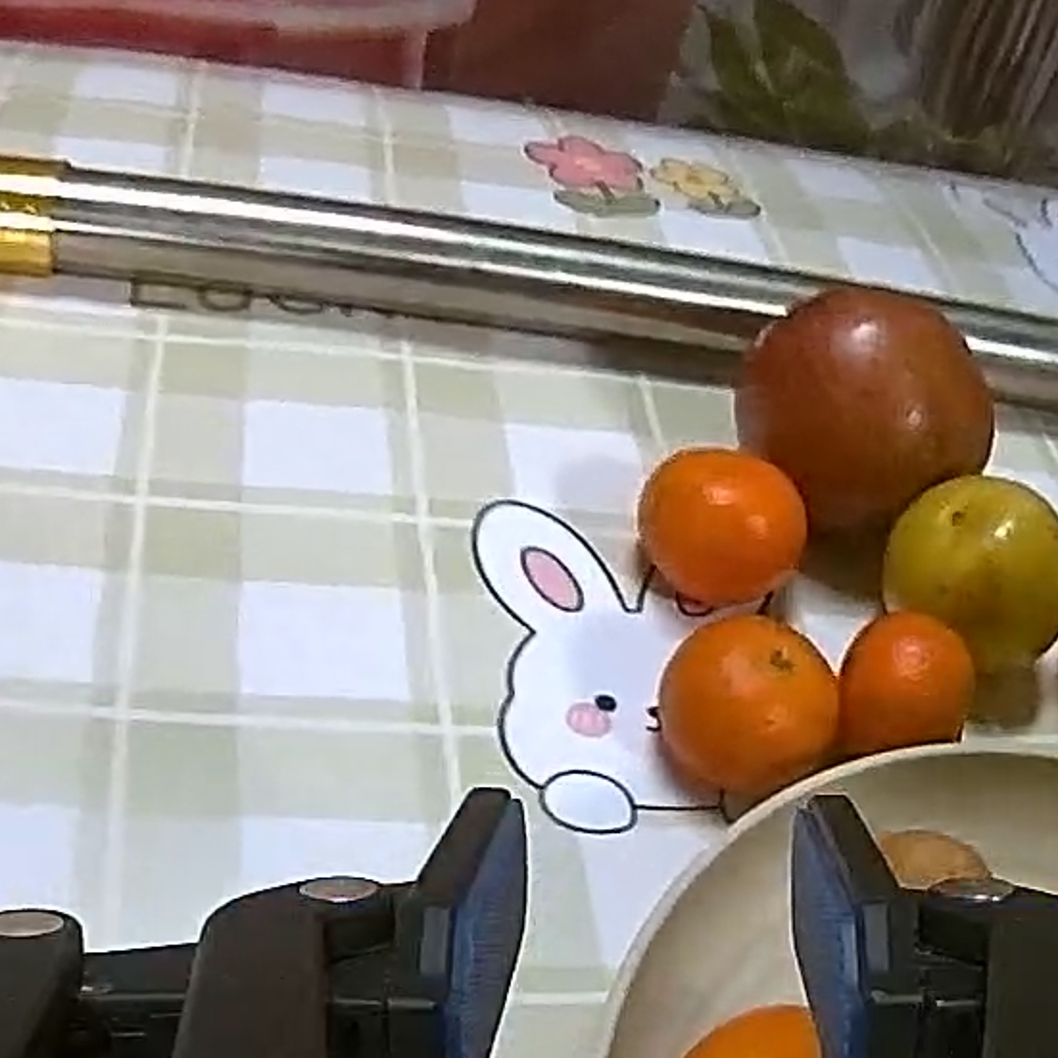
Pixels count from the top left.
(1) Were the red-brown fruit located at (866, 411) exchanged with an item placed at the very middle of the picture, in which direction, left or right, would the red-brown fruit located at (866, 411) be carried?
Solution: left
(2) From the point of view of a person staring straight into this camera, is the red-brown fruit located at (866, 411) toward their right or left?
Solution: left
